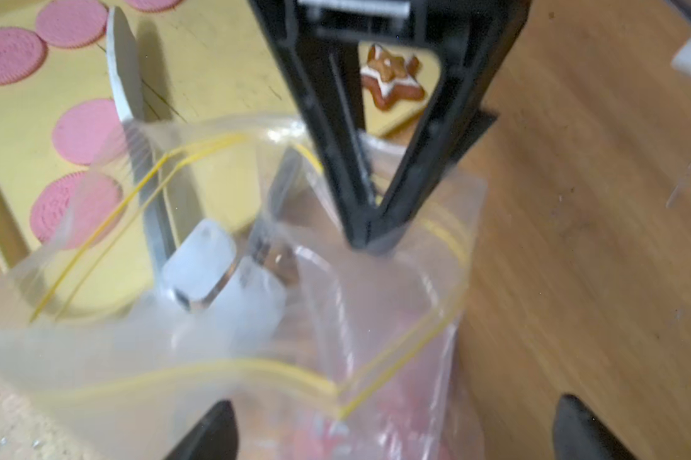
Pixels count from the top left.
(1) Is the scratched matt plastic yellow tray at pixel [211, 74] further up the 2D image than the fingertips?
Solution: Yes.
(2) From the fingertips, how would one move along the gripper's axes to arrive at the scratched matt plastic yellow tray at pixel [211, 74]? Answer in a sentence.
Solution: The move is 11.9 cm left, 2.0 cm up and 22.0 cm forward.
